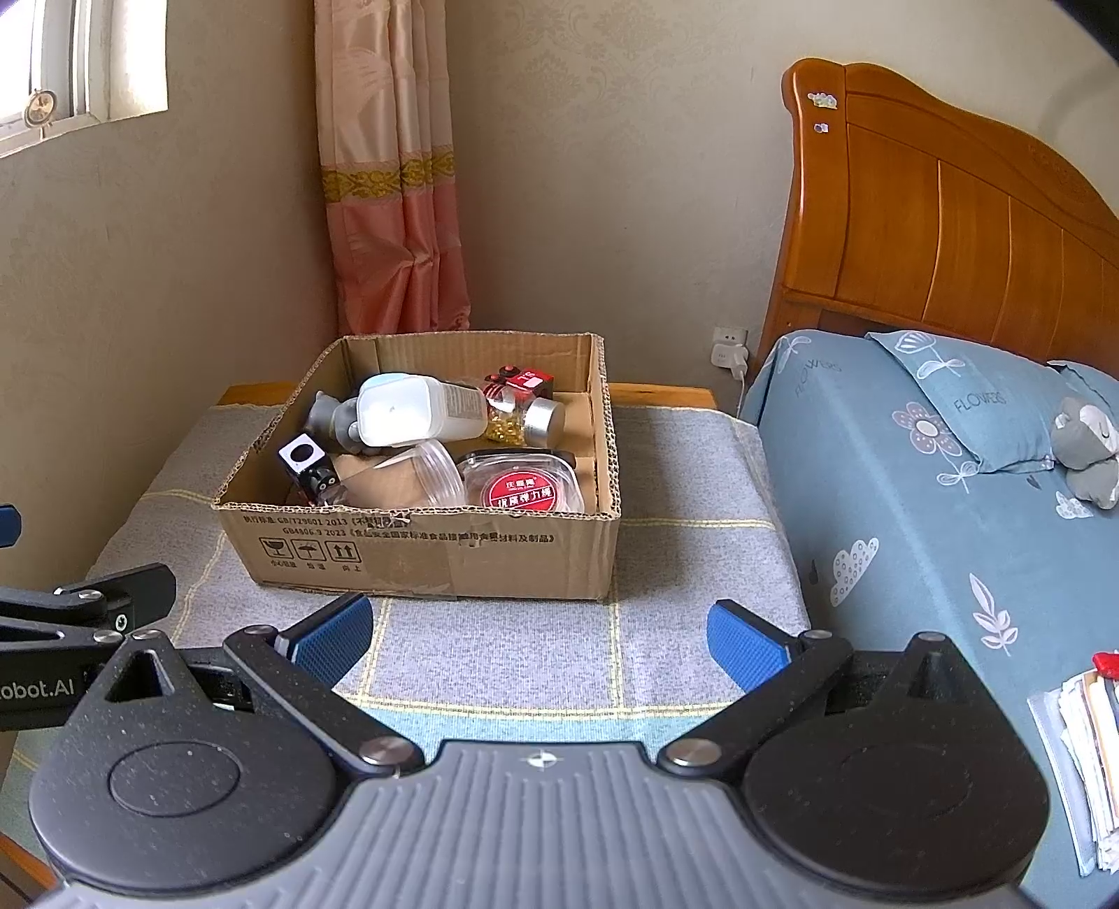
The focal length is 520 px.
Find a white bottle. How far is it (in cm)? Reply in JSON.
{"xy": [402, 408], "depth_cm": 34.1}
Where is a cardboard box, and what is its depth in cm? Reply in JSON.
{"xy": [503, 554], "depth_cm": 29.7}
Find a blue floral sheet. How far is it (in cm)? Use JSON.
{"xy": [903, 541], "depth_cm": 54.0}
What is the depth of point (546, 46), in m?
0.803
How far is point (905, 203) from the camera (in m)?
0.785
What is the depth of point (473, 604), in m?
0.328
